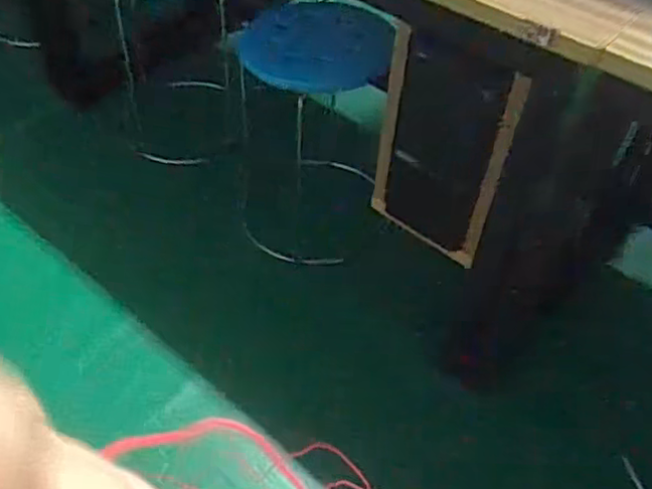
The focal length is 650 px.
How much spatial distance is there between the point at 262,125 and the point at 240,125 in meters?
0.083

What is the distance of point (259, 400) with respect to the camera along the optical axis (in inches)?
63.75

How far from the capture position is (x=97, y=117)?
186.5cm

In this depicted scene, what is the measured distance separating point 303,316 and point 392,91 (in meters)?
0.622

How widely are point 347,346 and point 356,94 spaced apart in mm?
559

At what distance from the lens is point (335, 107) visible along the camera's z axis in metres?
1.452

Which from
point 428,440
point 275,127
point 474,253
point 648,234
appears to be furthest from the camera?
point 648,234

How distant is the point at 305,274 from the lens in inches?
61.25

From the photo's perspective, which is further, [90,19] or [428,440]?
[90,19]

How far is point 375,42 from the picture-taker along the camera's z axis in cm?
138.8

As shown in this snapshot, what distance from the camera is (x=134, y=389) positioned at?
1232mm

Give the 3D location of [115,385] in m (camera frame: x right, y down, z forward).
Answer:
(-0.420, 0.280, 1.237)

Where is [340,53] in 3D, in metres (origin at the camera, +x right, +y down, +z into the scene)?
(0.023, -0.392, 1.417)

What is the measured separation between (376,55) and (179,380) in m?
0.770

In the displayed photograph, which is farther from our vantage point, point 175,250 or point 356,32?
point 175,250

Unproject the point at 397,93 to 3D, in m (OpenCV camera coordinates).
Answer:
(0.118, -0.255, 1.166)

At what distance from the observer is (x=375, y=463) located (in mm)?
1405

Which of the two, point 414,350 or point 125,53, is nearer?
point 414,350

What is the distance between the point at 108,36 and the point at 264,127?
1.732ft

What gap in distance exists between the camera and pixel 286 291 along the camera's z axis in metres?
1.621

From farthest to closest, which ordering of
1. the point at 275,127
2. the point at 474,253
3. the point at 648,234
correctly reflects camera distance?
the point at 648,234
the point at 275,127
the point at 474,253

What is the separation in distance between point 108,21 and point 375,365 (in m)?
1.129

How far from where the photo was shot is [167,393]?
4.069ft
